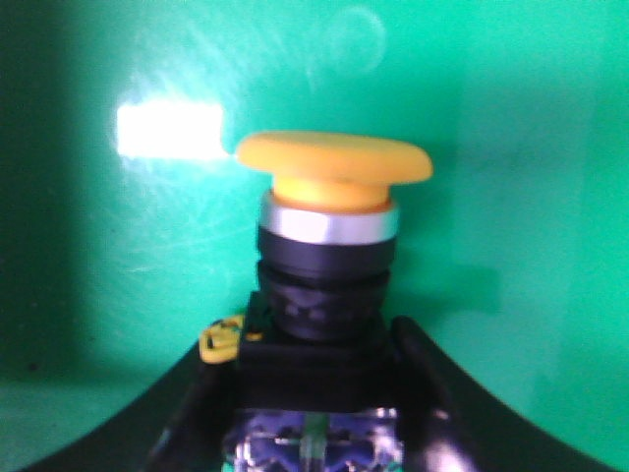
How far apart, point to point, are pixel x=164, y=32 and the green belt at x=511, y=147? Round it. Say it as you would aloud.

Four inches

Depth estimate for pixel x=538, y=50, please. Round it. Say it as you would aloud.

Five inches

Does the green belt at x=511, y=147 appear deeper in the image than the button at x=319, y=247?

Yes

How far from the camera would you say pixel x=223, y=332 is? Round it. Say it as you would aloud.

Four inches

